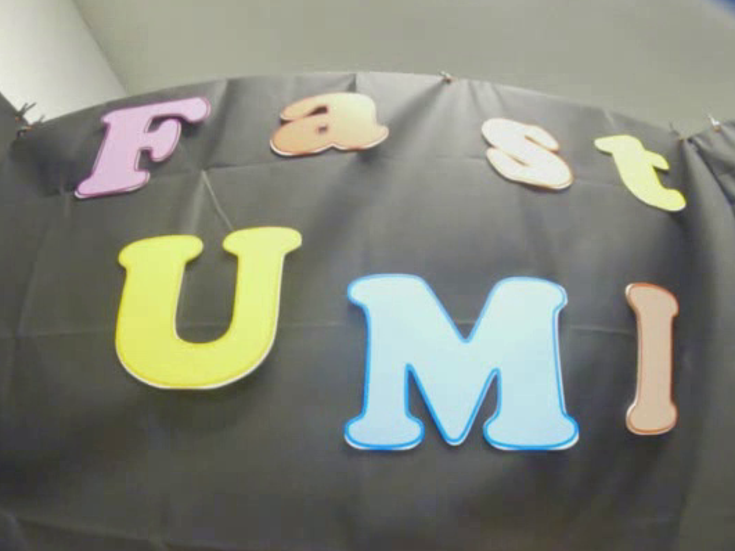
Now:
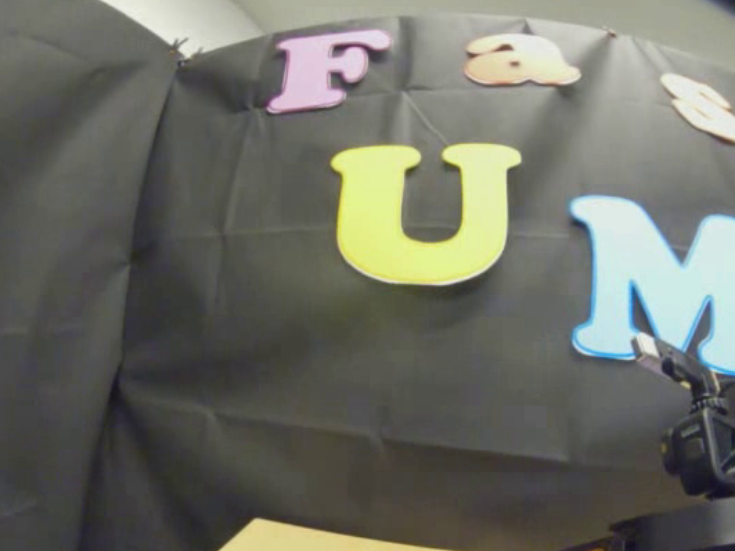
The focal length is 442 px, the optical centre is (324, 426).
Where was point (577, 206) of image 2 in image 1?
[356, 289]
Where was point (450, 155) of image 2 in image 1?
[231, 243]
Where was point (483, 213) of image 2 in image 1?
[255, 307]
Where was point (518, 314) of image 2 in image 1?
[294, 410]
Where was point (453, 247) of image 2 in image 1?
[223, 346]
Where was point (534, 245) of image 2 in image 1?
[310, 336]
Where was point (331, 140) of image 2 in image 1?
[126, 228]
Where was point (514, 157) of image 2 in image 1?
[294, 240]
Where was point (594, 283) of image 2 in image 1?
[368, 371]
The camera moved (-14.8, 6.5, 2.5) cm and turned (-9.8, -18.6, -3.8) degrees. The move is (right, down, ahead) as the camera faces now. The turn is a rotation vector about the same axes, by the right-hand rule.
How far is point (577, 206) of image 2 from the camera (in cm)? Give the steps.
Match in image 1: (356, 289)
Lens distortion: too large to triangulate
Depth ≈ 59.8 cm
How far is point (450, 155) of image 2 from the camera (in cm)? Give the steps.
Match in image 1: (231, 243)
Lens distortion: too large to triangulate
Depth ≈ 67.2 cm
